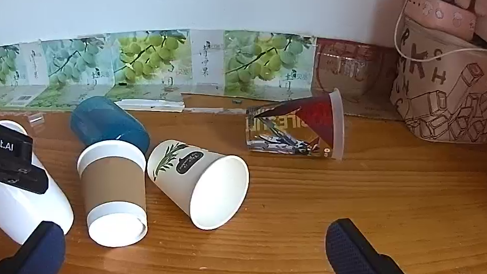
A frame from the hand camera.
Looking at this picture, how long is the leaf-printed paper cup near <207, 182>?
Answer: around 97 mm
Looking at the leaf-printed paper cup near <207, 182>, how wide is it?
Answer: around 62 mm
